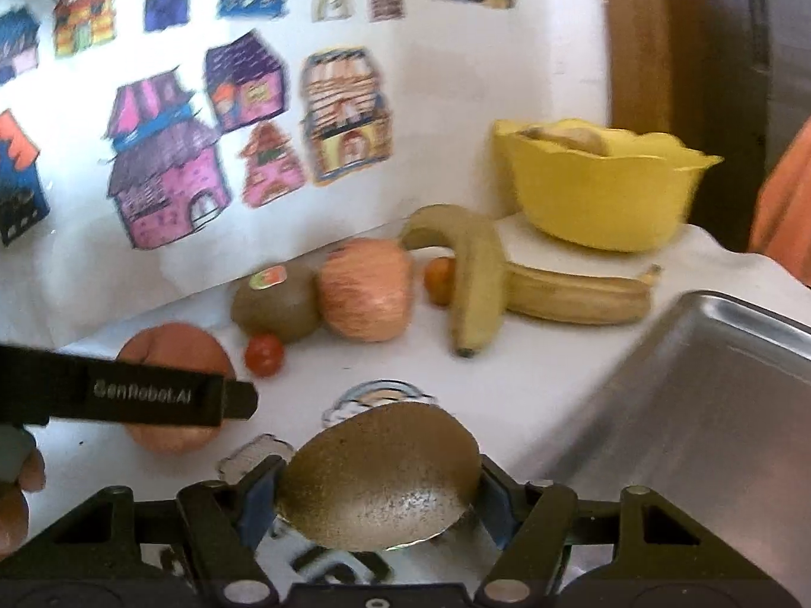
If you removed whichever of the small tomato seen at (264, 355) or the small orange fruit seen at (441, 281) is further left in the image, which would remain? the small orange fruit
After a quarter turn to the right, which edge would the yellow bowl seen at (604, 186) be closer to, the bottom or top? bottom
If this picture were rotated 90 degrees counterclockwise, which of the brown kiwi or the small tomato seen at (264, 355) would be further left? the small tomato
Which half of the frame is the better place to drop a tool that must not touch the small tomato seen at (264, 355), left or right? right
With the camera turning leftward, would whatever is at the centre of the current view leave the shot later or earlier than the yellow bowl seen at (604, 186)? later
